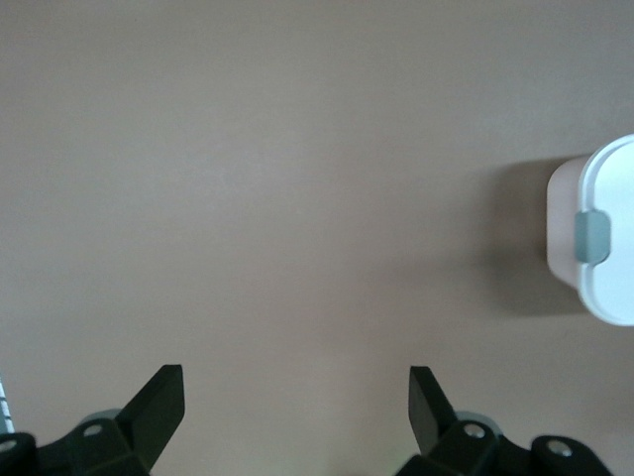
How far does the camera sit from pixel (315, 318)?
about 66.8cm
How far does the camera sit from pixel (537, 93)?
about 59.3cm
How far does the camera sit from pixel (66, 220)?
about 67.0cm
